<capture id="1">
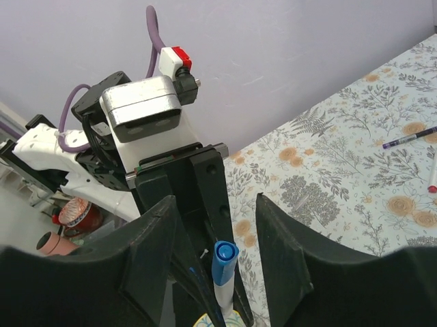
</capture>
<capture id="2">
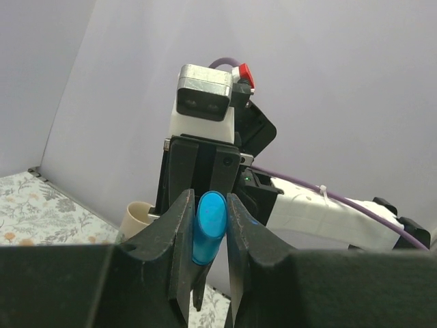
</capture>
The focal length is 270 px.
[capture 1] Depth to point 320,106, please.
730 mm
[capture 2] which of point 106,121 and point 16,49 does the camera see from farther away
point 106,121
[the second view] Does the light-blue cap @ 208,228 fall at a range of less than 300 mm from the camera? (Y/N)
Y
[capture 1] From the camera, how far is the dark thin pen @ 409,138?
518 mm
